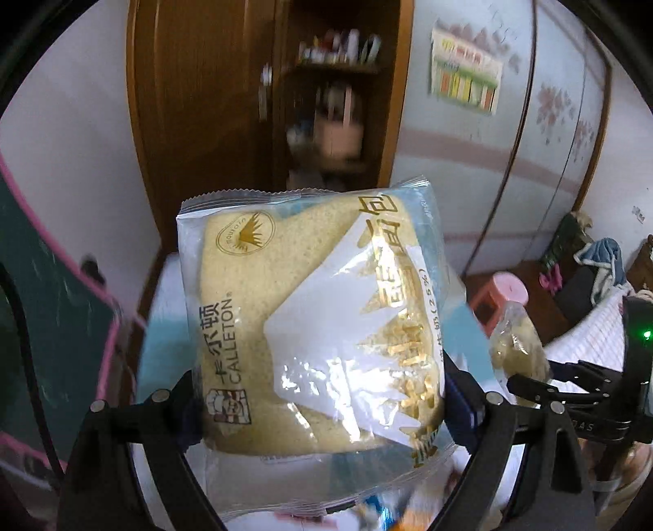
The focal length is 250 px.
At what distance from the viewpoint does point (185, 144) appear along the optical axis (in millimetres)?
1181

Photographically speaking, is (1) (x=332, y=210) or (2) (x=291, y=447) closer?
(2) (x=291, y=447)

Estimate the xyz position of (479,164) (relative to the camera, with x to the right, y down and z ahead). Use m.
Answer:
(0.767, -0.556, 0.983)

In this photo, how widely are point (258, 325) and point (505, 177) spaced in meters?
1.536

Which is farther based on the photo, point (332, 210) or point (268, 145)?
point (268, 145)

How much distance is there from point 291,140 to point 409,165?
0.634 m

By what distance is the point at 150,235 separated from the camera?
4.373ft

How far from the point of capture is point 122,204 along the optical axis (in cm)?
96.8

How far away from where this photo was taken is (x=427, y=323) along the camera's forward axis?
8.4cm

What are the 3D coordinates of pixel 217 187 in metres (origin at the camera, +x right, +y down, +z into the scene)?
(-0.684, -0.571, 1.435)

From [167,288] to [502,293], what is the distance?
1.371 meters

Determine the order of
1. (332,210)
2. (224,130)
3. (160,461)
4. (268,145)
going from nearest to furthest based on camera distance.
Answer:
(160,461), (332,210), (224,130), (268,145)

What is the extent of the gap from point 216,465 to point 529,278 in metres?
2.377

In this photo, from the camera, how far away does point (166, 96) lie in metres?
0.933

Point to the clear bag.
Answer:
(518,347)

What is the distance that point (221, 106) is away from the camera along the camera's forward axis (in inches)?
42.91

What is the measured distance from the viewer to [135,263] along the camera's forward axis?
1.135 metres

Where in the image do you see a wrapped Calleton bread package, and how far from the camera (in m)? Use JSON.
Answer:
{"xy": [310, 327], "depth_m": 0.076}

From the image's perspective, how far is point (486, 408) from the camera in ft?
0.213
